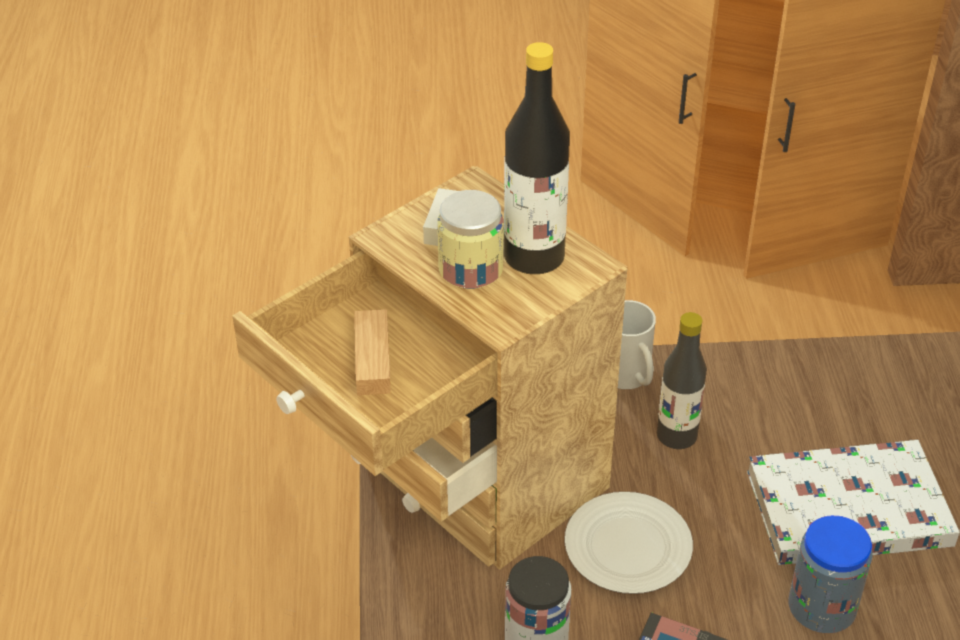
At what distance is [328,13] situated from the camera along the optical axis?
171.12 inches

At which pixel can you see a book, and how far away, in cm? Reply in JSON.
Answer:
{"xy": [856, 491], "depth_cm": 213.5}

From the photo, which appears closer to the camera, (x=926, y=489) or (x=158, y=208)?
(x=926, y=489)

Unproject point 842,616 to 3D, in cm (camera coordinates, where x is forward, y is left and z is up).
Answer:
(197.3, -46.4, -38.0)

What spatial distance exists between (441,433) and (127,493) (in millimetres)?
1371

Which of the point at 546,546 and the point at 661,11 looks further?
the point at 661,11

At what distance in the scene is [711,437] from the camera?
2250mm

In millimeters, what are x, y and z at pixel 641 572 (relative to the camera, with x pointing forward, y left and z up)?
(2069, -217, -339)

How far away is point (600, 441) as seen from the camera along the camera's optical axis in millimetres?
2088

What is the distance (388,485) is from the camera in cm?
218.6

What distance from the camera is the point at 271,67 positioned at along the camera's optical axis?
4154mm

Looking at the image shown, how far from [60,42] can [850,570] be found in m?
3.037

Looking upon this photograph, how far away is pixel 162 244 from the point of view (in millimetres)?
3625

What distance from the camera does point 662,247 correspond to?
11.842ft

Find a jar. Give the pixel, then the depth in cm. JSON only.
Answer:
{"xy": [830, 574], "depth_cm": 191.6}

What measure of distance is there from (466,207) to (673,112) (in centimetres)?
164.1

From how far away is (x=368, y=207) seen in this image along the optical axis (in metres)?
3.721

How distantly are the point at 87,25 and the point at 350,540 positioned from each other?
2008 millimetres

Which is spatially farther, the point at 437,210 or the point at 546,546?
the point at 546,546
